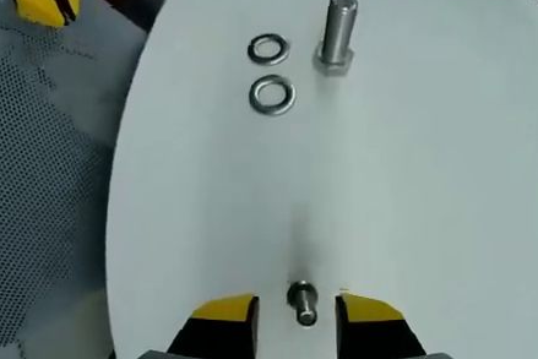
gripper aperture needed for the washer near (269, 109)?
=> About 36 millimetres.
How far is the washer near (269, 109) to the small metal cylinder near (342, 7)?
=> About 94 millimetres.
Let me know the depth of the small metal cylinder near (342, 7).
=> About 135 millimetres.
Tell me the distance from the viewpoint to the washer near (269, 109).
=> About 194 millimetres.
